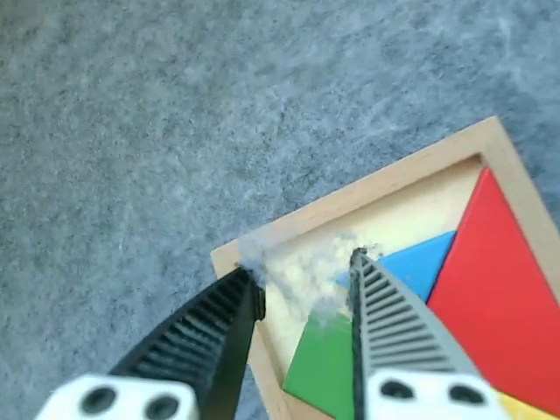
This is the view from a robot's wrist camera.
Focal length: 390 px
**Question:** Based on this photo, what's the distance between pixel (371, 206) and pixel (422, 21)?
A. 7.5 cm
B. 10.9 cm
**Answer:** A

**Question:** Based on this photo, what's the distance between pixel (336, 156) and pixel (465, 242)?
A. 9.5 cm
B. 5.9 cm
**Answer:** B

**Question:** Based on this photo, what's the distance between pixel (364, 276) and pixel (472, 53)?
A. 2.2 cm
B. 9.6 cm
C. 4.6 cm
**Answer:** B

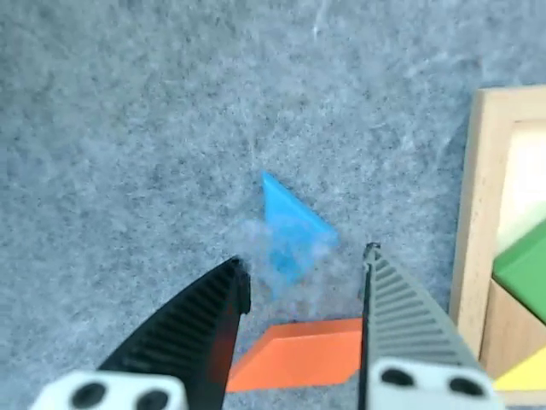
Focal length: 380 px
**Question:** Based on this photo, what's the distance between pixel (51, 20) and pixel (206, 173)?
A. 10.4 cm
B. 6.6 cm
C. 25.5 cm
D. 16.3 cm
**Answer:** B

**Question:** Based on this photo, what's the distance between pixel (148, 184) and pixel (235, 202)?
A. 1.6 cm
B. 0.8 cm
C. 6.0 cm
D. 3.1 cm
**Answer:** D

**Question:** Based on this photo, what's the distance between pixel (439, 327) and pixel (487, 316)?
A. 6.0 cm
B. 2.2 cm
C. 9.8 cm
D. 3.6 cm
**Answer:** A

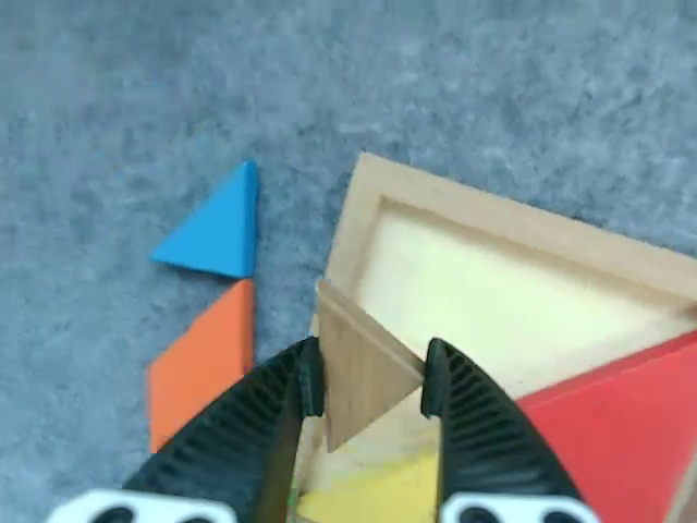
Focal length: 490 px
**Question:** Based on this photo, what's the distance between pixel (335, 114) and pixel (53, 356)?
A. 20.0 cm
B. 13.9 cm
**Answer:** B

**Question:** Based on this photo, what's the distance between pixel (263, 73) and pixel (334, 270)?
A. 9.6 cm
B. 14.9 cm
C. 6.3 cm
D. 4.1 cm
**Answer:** C

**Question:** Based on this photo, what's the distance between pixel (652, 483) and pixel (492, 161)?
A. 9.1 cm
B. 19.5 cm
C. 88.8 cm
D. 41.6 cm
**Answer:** A

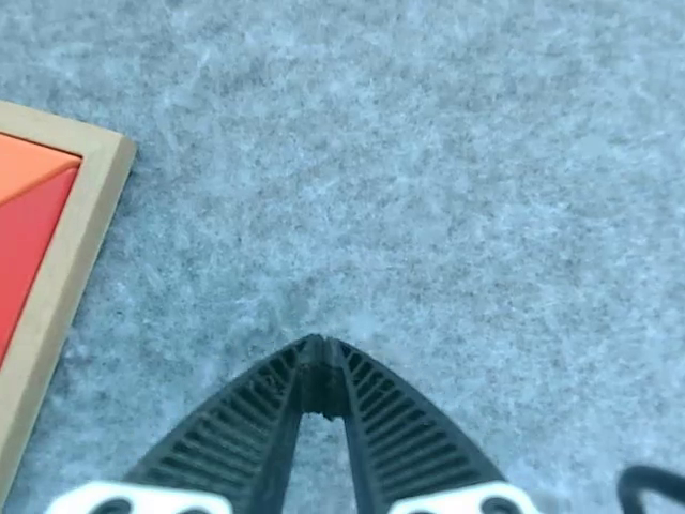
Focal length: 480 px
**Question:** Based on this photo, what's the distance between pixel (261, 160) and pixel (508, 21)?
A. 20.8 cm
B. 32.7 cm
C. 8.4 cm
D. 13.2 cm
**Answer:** C

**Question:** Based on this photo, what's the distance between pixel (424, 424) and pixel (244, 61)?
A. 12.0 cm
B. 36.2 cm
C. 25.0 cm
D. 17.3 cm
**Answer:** A

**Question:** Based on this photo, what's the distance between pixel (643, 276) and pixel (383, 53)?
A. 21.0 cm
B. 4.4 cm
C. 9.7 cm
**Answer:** C

